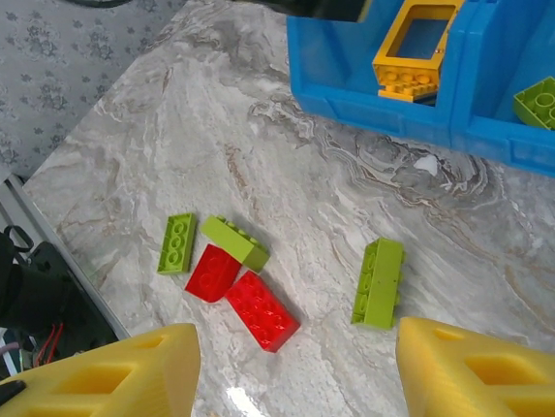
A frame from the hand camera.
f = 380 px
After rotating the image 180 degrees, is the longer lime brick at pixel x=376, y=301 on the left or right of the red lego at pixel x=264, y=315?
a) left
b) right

a

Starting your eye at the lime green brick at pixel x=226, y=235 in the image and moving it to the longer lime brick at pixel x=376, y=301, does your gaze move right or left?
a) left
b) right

b

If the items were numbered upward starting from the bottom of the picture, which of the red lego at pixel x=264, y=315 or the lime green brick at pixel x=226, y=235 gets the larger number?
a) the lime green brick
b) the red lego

a

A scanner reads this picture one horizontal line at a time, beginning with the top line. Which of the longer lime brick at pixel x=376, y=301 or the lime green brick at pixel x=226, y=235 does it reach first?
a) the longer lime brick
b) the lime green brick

b

